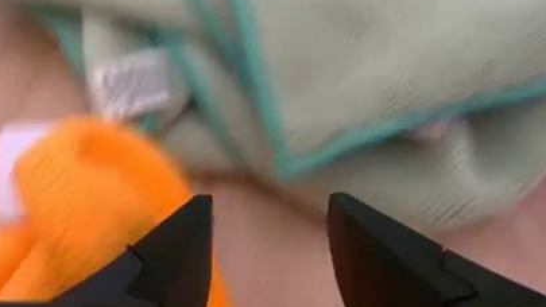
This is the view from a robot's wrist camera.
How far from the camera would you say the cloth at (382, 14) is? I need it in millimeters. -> Estimated at 138 millimeters.
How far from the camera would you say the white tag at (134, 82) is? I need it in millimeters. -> Estimated at 161 millimeters.
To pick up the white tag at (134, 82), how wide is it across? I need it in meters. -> It's about 0.032 meters across.
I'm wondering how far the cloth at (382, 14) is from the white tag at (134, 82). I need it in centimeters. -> Looks like 8.8 centimeters.
